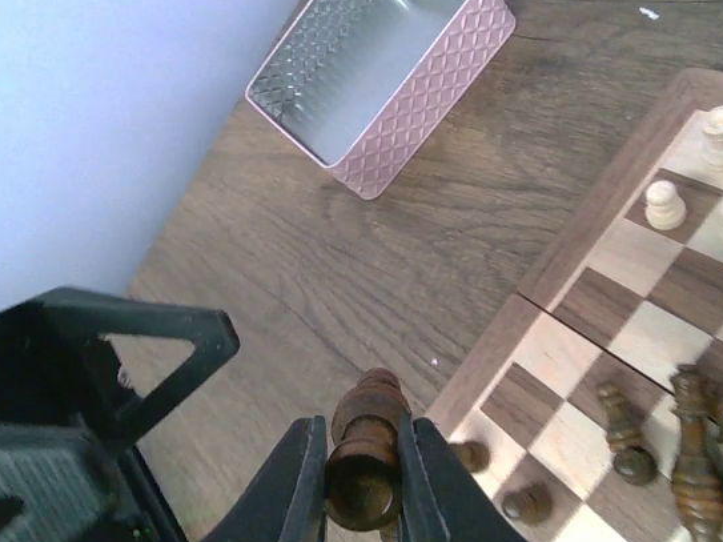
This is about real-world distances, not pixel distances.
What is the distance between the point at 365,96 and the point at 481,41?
11.6 centimetres

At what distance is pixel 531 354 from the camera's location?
10.12 inches

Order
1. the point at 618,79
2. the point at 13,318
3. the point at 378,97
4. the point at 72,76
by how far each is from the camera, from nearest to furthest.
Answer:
1. the point at 13,318
2. the point at 618,79
3. the point at 378,97
4. the point at 72,76

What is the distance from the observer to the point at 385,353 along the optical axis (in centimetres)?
34.0

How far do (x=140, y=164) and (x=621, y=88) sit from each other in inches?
19.82

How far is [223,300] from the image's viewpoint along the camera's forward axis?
462mm

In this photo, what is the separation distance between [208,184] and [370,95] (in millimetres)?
209

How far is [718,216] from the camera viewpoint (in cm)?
23.0

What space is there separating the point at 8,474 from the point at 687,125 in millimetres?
294

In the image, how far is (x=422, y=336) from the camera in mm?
328

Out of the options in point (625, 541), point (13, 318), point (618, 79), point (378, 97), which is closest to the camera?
point (13, 318)

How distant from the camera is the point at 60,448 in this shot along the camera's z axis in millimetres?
98

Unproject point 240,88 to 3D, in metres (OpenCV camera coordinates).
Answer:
(-0.150, -0.226, 0.636)

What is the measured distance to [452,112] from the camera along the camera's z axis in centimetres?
37.7

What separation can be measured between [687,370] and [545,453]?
0.233 ft

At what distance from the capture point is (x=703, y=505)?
0.610 feet

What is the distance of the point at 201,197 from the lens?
543 millimetres

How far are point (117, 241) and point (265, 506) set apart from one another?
0.622 m

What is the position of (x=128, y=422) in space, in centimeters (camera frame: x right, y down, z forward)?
(-8.4, 5.5, 18.6)

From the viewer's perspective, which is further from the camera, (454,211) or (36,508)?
(454,211)

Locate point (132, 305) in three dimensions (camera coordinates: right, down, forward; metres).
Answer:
(-0.078, 0.012, 0.174)

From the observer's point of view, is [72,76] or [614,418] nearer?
[614,418]

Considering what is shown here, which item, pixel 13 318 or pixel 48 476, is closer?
pixel 48 476
